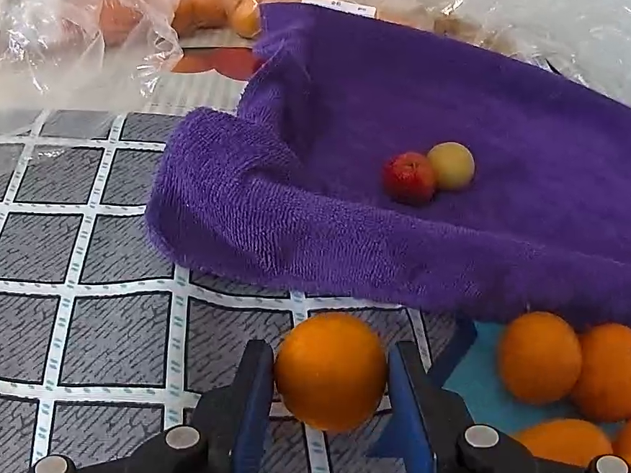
Question: Which side of the smooth orange located at (330, 369), left or right in the camera view, faces away from the dull yellow-brown round fruit located at (454, 168)? Answer in JSON.
Answer: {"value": "left"}

Question: After a vertical flip of this frame, where would the dull yellow-brown round fruit located at (454, 168) appear: left or right? Answer in JSON.
Answer: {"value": "right"}

Question: If this were one lens of a stereo pair, which would show the larger disparity between left and right images: the dull yellow-brown round fruit located at (454, 168) or the smooth orange located at (330, 369)? Answer in JSON.
Answer: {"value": "the smooth orange"}

Question: Which has less clearance from the photo's top edge, the small red fruit located at (410, 181) or the smooth orange located at (330, 369)? Answer in JSON.
Answer: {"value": "the small red fruit"}

Question: In a depth map coloured red for near and blue for far, would the smooth orange located at (330, 369) be redder than the small red fruit located at (410, 181)? Answer in JSON.
Answer: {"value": "yes"}

